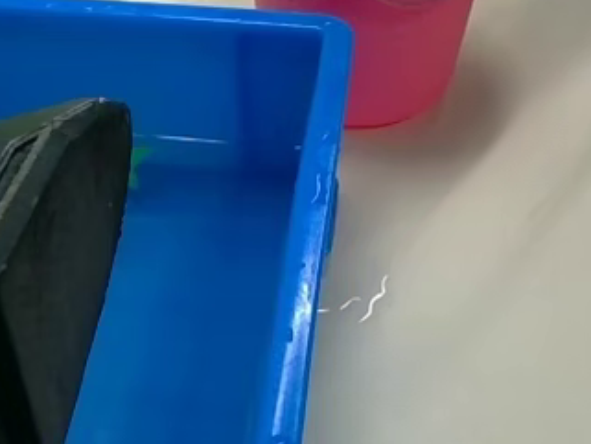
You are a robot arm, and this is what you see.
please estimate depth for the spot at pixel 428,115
Estimated at 327 millimeters.
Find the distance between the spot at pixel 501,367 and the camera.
About 240 millimeters from the camera.
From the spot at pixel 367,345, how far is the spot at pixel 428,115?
Close to 127 millimeters.
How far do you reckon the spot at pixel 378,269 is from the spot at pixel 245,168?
That's roughly 64 millimeters.
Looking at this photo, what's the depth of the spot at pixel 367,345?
It's 245 millimeters away.
